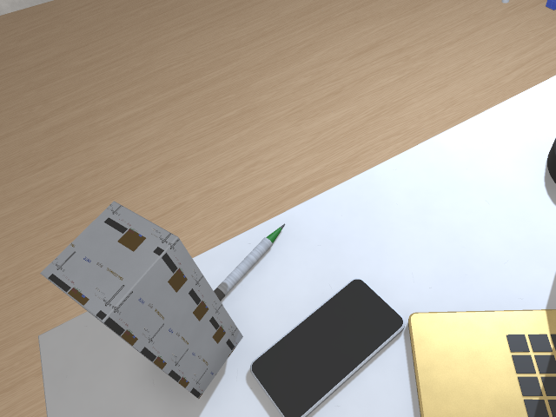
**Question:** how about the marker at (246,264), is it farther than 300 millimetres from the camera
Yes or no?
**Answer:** yes

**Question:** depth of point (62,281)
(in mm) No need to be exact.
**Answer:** About 306 millimetres from the camera.

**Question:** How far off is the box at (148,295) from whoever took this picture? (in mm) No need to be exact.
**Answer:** The box at (148,295) sits about 308 millimetres away.

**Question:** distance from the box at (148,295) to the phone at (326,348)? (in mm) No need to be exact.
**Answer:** Roughly 203 millimetres in a straight line.

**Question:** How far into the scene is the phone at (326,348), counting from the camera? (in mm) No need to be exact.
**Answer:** It's about 433 millimetres away.

